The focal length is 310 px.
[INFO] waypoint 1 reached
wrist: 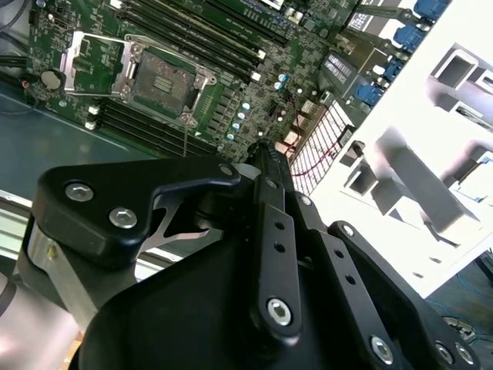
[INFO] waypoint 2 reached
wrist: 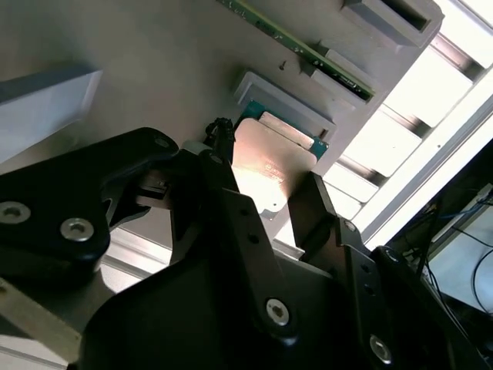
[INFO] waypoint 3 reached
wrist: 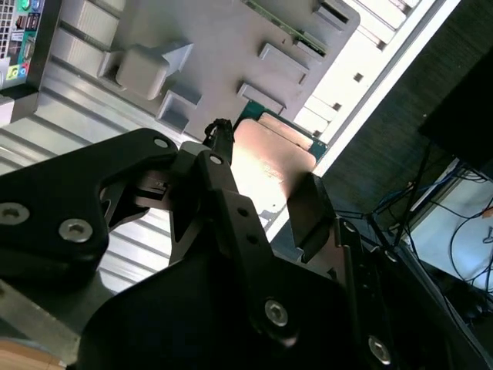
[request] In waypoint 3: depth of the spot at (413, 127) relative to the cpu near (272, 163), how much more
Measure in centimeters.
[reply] 105.3 cm
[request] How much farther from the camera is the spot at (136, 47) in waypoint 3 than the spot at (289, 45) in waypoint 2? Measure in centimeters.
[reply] 5.8 cm
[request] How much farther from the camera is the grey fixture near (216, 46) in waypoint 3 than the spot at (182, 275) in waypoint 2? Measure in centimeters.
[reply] 25.5 cm
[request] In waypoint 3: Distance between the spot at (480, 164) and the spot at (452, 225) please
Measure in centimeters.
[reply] 47.4 cm
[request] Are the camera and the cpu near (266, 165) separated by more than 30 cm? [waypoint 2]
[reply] no
